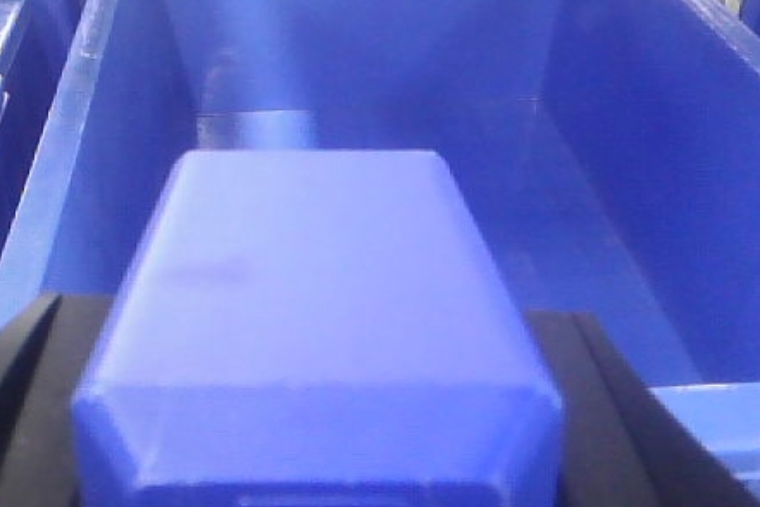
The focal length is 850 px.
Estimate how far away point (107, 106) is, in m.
0.439
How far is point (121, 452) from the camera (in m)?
0.068
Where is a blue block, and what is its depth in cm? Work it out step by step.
Position in the image: (316, 395)
Edges: (78, 389), (552, 389)
Span in pixels = 552 - 78 = 474 px
Real span ~ 4.2 cm
Depth = focal length * real span / span in pixels = 850 * 4.2 / 474 = 7.5 cm
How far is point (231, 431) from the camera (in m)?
0.071
